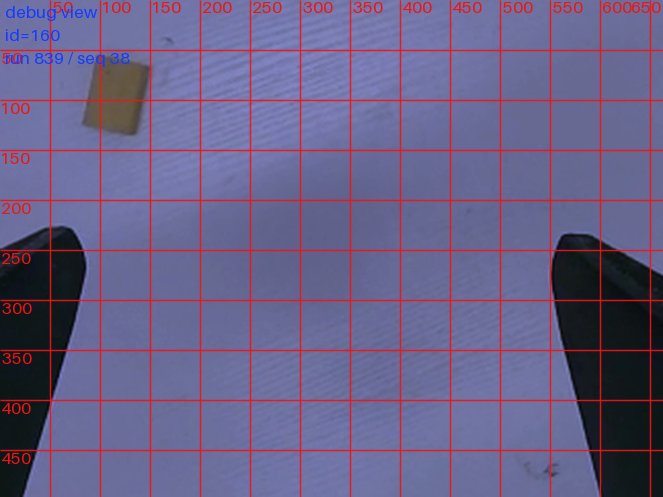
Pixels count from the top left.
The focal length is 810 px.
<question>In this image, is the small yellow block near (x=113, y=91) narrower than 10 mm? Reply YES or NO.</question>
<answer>NO.</answer>
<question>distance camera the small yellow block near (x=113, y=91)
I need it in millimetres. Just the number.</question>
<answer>355</answer>
